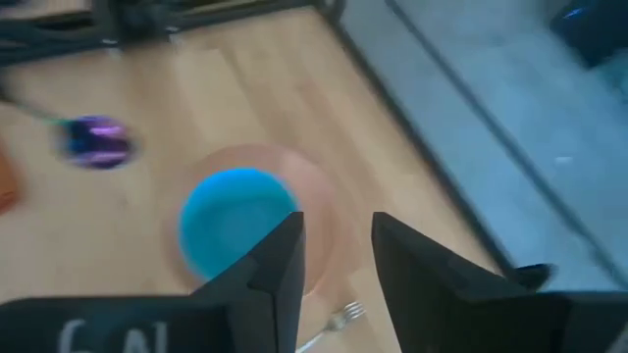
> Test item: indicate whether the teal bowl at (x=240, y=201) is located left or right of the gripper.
left
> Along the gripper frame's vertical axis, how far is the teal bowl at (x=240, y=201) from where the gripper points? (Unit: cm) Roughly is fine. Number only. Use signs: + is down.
14
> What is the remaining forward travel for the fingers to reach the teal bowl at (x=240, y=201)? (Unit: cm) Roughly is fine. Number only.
33
